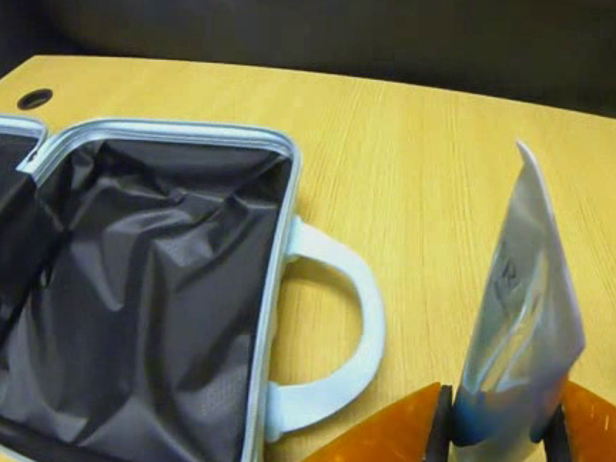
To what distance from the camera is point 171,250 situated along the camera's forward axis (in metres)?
0.342

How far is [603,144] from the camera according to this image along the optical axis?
479 mm

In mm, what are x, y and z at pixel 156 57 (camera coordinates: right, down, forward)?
(-262, -279, 634)

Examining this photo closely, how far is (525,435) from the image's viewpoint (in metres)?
0.102

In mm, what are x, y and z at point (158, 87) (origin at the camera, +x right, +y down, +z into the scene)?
(-221, -203, 572)

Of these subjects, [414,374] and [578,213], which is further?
[578,213]

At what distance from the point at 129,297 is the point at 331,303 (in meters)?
0.151

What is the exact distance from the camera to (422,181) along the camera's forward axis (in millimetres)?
428

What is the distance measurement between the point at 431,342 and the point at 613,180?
328 millimetres

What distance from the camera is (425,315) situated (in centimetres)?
31.6

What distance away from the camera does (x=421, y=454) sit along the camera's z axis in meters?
0.097

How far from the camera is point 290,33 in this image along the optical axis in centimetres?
56.8

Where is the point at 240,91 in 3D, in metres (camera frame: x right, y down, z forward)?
(-0.099, -0.195, 0.563)

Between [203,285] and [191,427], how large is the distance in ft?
0.374

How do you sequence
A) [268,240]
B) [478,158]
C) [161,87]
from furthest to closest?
[161,87] > [478,158] > [268,240]

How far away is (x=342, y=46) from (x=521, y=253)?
0.557m

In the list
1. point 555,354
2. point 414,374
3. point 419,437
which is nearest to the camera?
point 555,354

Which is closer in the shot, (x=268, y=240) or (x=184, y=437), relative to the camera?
(x=184, y=437)

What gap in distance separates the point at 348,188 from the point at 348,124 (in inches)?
4.89

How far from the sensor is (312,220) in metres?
0.393

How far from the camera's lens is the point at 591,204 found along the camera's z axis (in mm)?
395

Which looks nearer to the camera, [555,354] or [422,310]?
[555,354]

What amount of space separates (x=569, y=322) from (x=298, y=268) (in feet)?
0.926
